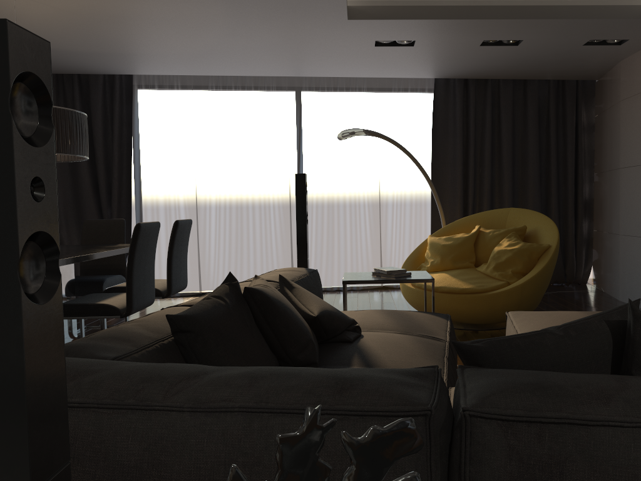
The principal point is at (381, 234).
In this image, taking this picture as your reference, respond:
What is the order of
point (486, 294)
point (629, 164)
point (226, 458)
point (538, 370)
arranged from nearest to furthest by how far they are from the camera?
point (226, 458) < point (538, 370) < point (486, 294) < point (629, 164)

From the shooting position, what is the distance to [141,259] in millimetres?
3415

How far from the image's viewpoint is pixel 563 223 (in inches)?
271

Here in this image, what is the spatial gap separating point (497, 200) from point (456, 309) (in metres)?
2.64

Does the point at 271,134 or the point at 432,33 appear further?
the point at 271,134

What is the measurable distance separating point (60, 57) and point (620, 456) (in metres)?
5.90

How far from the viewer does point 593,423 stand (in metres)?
0.95

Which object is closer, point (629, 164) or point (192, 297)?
point (629, 164)

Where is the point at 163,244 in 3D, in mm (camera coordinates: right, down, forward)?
(-2567, 113, 6503)

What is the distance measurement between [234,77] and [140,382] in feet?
19.5

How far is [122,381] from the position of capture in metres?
1.14

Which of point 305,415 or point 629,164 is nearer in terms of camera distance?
point 305,415

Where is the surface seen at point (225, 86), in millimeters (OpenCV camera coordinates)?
(-1843, -1767, 6539)

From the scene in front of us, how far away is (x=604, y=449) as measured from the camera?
3.08 feet

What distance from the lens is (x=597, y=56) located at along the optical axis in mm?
5516

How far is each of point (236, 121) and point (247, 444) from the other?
6.01 metres

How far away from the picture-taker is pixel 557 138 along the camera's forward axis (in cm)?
675

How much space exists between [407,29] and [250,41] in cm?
140

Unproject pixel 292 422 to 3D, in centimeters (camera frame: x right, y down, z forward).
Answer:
(-16, 35, 102)

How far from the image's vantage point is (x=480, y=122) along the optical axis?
6644mm

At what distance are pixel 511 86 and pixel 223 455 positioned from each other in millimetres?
6231

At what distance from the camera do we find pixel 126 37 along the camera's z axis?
15.3 feet

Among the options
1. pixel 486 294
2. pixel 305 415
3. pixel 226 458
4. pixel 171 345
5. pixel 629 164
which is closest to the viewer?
pixel 305 415
